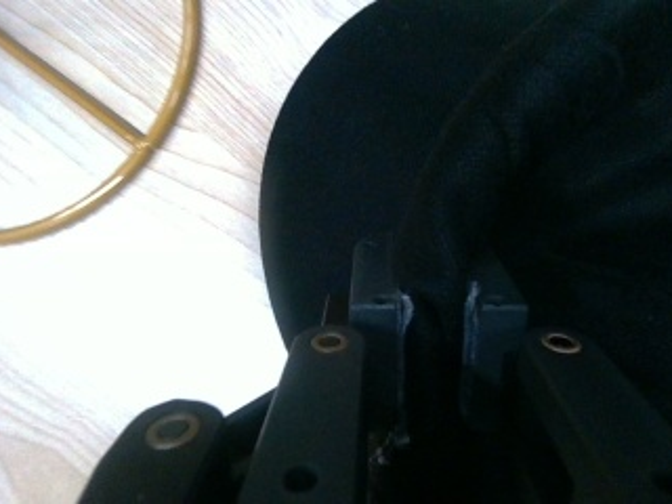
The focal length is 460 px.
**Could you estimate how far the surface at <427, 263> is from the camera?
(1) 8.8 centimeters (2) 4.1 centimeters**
1

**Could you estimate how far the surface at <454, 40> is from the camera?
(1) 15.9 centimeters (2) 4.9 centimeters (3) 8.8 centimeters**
1

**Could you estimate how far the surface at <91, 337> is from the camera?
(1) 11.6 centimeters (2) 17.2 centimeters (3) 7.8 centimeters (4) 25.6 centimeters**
2

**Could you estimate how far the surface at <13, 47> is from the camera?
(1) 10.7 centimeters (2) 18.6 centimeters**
2

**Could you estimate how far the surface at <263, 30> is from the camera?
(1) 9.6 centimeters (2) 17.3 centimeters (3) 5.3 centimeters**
2

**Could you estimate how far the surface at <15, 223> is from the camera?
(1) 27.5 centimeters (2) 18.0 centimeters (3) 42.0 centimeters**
2

